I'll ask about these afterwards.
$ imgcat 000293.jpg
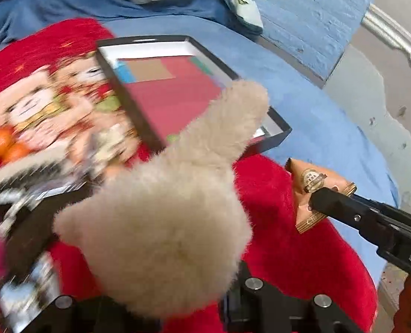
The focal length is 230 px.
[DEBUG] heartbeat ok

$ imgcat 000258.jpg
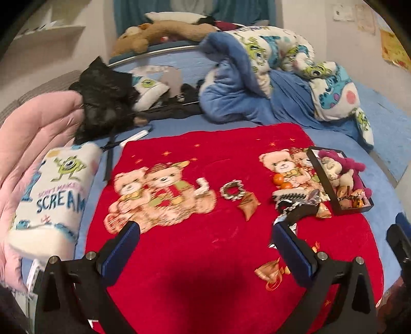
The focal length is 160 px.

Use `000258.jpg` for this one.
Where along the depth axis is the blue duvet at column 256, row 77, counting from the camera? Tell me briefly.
Close to 26.2 in.
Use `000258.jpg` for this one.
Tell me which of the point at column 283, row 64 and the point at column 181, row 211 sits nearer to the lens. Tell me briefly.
The point at column 181, row 211.
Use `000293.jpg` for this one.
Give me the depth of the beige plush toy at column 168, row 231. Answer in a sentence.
The depth is 2.3 in.
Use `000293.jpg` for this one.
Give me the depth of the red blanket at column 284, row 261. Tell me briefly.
About 9.2 in.
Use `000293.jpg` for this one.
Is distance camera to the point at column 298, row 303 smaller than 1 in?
no
